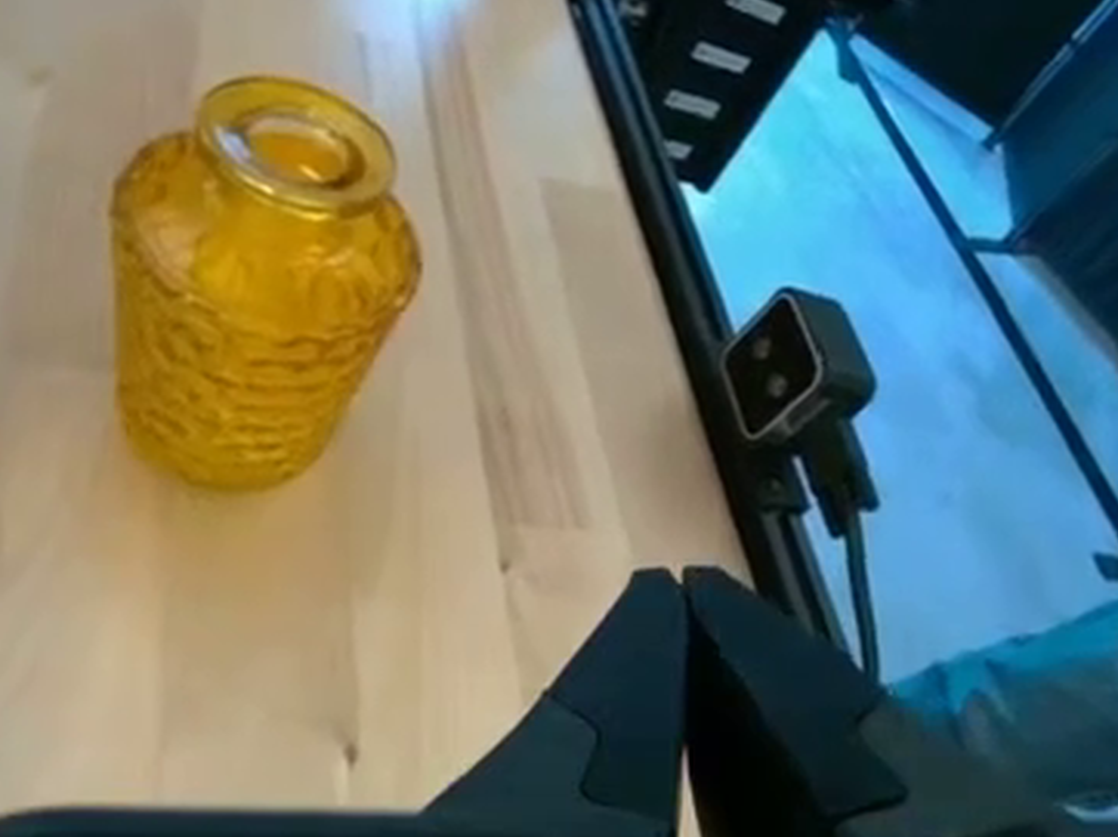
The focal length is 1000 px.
How wide is the amber vase from the gripper's point of view? -> 72mm
Give the true size of the amber vase along its longest axis. -> 106mm
Find the depth of the amber vase. -> 228mm
